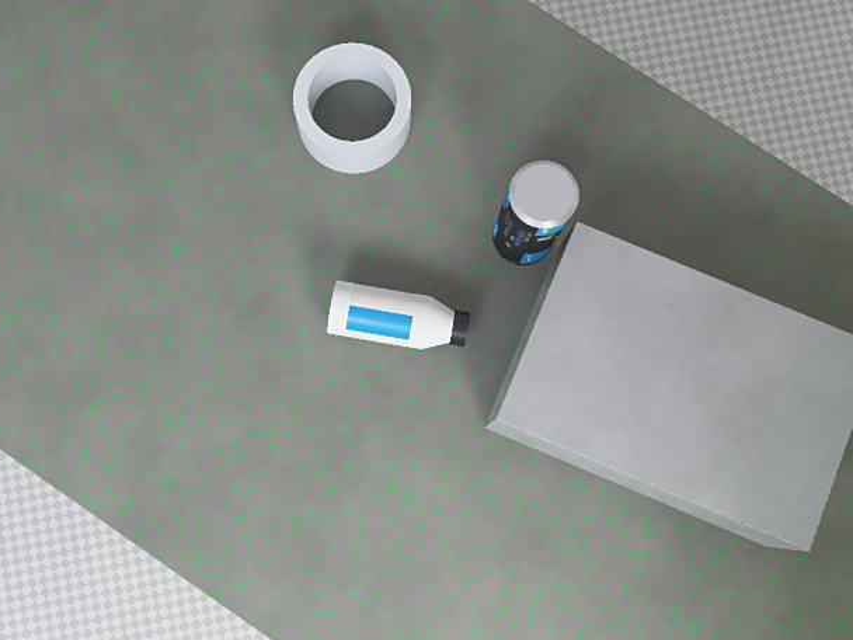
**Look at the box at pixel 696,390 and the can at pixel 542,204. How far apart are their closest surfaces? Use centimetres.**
0.6

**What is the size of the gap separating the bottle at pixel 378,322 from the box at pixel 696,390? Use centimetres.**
4.3

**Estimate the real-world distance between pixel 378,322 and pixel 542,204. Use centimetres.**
17.0

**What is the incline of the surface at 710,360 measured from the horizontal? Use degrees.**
0

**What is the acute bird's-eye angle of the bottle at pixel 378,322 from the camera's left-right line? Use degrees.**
9

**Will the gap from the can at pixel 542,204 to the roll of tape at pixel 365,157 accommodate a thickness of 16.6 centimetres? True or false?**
False.

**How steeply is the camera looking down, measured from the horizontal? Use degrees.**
80

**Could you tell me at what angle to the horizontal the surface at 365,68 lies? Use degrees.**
90

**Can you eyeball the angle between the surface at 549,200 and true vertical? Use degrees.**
90

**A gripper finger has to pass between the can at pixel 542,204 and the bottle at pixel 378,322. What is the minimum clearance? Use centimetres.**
6.0

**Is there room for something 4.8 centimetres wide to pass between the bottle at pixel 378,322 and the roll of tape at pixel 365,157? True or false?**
True.

